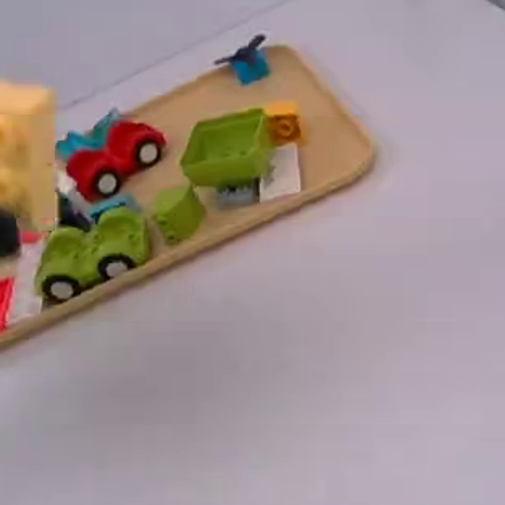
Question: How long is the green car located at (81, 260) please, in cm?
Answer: close to 9.4 cm

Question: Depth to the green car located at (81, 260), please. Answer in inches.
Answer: Depth: 19.3 in.

